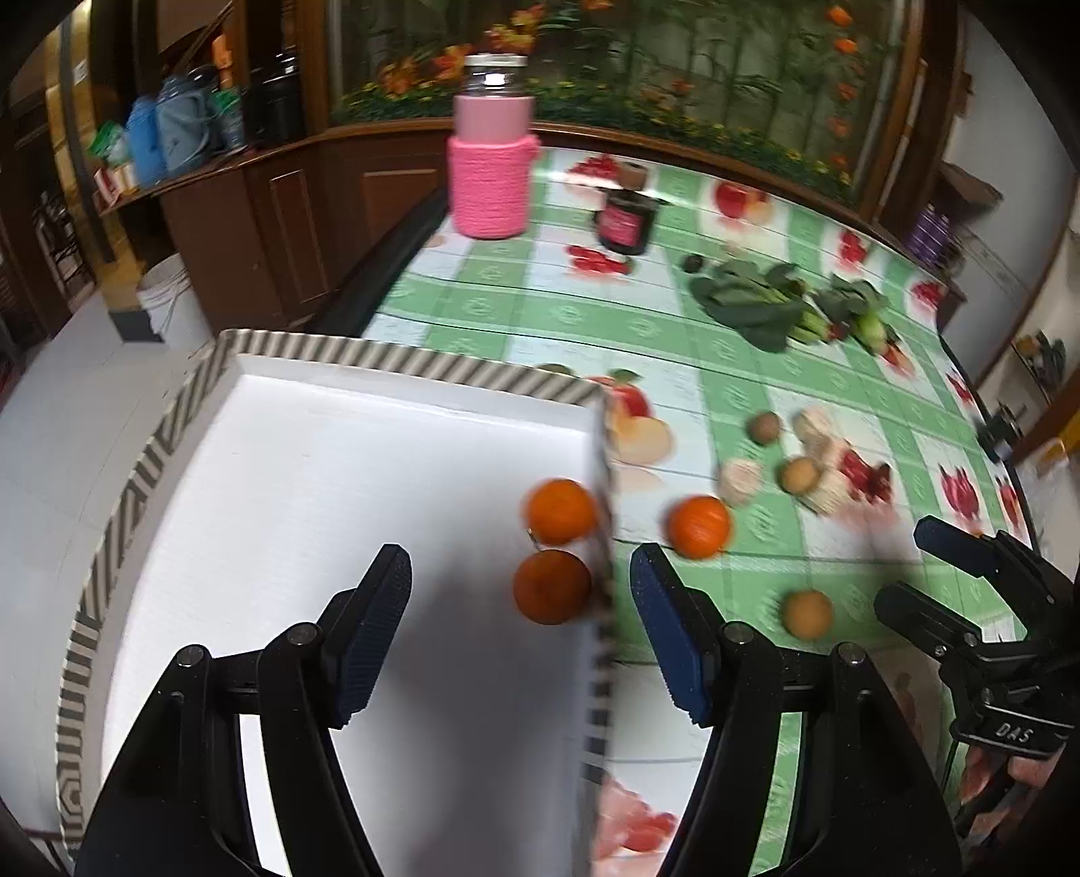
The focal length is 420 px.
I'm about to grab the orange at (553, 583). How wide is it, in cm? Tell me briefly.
It measures about 3.0cm.
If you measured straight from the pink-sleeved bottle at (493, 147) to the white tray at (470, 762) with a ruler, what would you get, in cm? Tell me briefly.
41.0cm or so.
